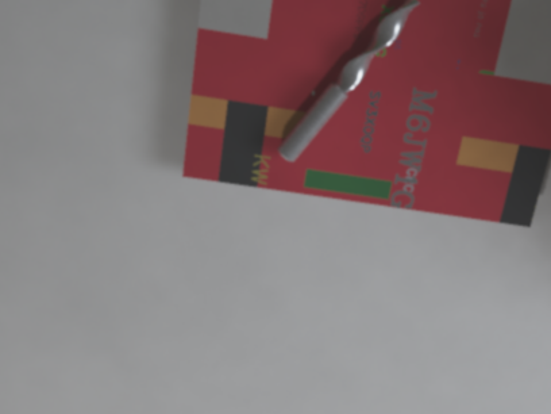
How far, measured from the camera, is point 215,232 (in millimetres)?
418

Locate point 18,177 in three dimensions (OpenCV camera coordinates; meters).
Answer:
(-0.129, -0.014, 0.411)

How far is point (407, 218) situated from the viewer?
0.414 metres

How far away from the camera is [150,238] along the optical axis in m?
0.420

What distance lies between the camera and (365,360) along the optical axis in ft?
1.442

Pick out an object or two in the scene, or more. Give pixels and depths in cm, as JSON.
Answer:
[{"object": "book", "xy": [416, 96], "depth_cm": 38.4}]

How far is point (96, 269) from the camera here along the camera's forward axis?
1.397 ft

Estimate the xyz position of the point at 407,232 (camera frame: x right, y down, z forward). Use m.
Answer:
(0.069, 0.013, 0.416)

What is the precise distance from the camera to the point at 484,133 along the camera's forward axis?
15.29 inches

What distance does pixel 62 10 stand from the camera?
15.17 inches

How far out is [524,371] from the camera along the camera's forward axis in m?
0.440
